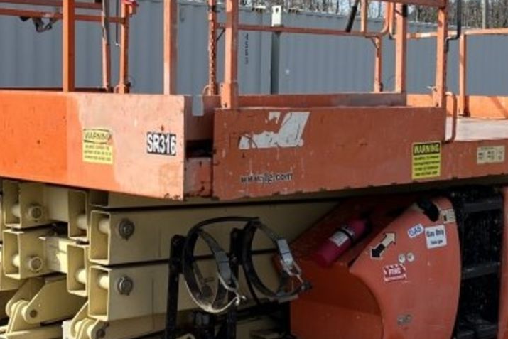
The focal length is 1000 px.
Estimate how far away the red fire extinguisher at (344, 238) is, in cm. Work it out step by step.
Endpoints: (316, 262), (368, 218)
Real size ≈ 28.1 cm
Size in pixels = √((368 − 316)² + (262 − 218)²) = 68 px
Depth = focal length × real size / size in pixels = 1000 × 28.1 / 68 = 413.2 cm
